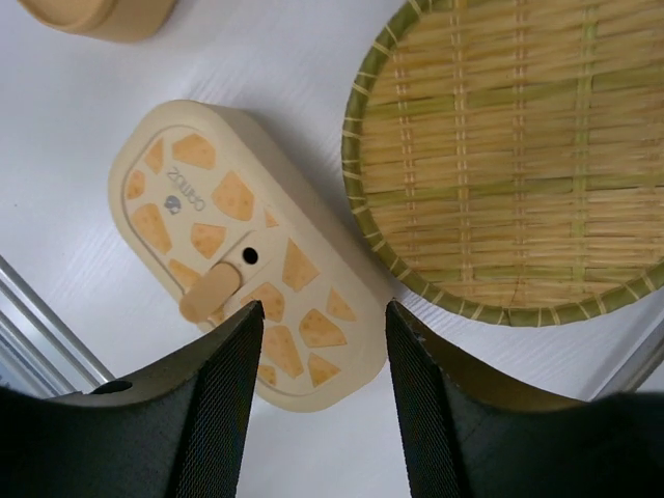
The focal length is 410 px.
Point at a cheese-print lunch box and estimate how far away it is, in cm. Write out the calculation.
Pixel: (226, 223)
Endpoints: (140, 123), (358, 388)
Apparent span = √((358 − 140)² + (388 − 123)²) = 343 px
Real span ≈ 18.4 cm
Distance = focal length × real span ÷ apparent span = 410 × 18.4 ÷ 343 = 22.0 cm
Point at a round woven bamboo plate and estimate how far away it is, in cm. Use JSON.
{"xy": [503, 147], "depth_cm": 20.4}
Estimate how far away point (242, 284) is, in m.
0.228
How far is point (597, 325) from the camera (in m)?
0.221
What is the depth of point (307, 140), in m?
0.241
